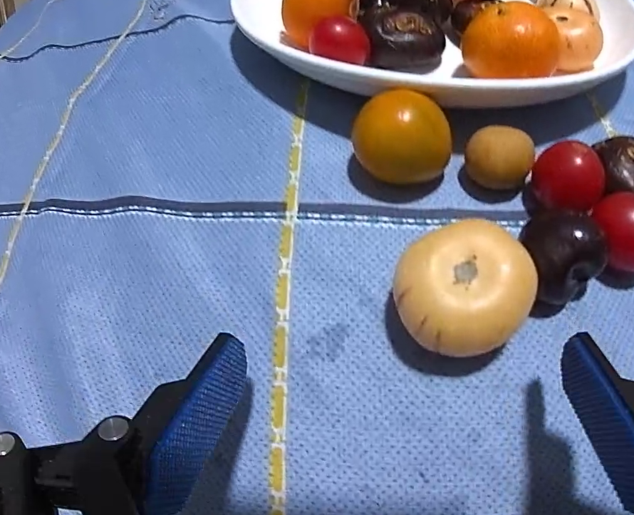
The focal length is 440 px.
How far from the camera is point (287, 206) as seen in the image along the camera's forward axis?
0.577 ft

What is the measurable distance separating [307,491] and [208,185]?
0.129m

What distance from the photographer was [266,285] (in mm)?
159

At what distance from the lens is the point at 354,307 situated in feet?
0.493

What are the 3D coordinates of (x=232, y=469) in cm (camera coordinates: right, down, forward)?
(-2.9, 6.7, 12.7)

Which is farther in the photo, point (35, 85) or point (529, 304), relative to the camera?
point (35, 85)

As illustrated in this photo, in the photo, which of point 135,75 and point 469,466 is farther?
point 135,75

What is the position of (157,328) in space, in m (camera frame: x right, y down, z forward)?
(-0.061, 0.027, 0.156)

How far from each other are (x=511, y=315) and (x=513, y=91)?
0.093 metres

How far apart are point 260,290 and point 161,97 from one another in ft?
0.462

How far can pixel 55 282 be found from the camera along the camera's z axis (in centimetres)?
17.2

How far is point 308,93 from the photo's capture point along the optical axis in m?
0.209

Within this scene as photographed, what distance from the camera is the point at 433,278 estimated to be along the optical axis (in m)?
0.118

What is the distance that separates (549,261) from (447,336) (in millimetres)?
43

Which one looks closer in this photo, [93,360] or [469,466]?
[469,466]

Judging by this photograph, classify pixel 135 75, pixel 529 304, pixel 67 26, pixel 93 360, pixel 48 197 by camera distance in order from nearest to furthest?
pixel 529 304 → pixel 93 360 → pixel 48 197 → pixel 135 75 → pixel 67 26

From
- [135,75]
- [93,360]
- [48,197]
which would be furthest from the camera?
[135,75]

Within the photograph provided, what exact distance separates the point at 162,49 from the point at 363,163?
0.189m

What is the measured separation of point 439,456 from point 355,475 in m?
0.026

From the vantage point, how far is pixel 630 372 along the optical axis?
120 mm

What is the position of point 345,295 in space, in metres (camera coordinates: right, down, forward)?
(0.010, 0.013, 0.153)

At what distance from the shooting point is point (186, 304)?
0.523 feet

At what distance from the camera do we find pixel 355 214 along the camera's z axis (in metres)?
0.169
